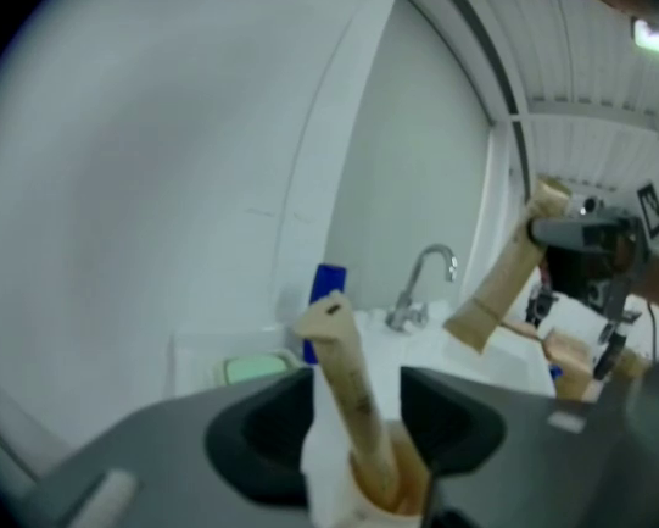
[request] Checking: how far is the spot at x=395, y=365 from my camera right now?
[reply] Approx. 35 centimeters.
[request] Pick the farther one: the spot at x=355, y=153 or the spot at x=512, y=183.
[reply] The spot at x=512, y=183.
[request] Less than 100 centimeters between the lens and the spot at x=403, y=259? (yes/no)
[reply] Yes.
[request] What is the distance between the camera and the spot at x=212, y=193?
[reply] Approx. 24 centimeters.
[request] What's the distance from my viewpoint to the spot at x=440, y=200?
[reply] Approx. 84 centimeters.
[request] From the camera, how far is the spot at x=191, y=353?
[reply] Approx. 25 centimeters.
